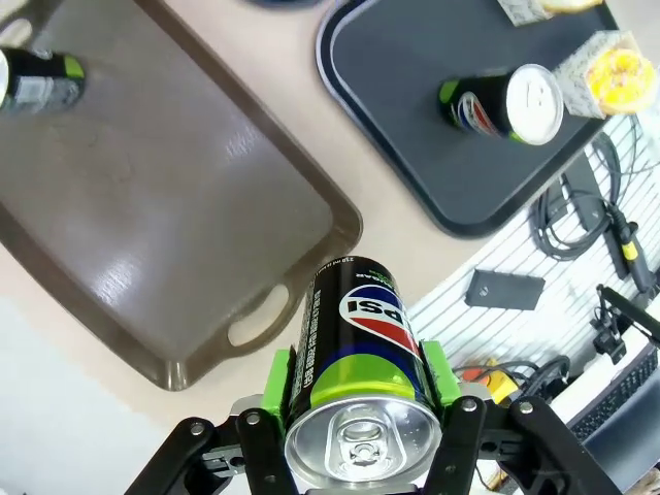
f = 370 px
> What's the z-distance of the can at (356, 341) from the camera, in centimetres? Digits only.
12.4
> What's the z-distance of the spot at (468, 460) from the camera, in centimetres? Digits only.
7.5
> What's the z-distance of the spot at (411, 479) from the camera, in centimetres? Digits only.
10.6
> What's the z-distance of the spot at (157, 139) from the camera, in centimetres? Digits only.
29.3
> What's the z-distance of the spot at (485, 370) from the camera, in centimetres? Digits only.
60.6
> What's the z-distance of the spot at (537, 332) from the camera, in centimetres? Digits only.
65.8
